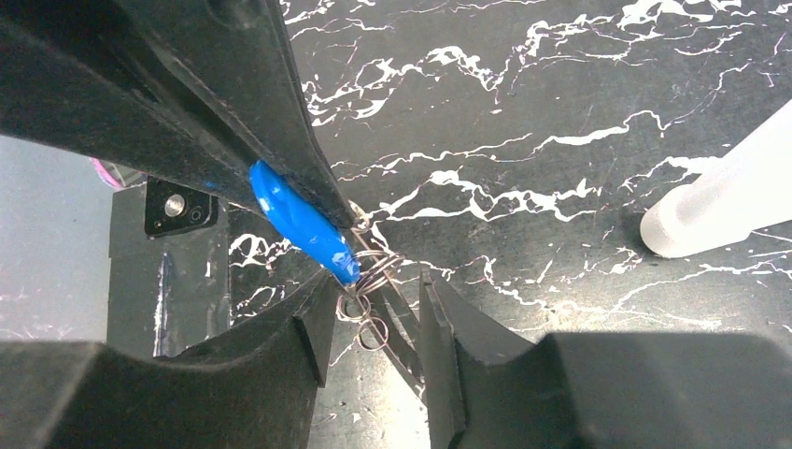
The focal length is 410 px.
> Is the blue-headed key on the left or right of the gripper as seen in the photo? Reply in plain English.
To reach the blue-headed key, the hand has to go left.
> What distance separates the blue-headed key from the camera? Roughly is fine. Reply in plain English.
Along the camera's viewing axis, the blue-headed key is 9 centimetres out.
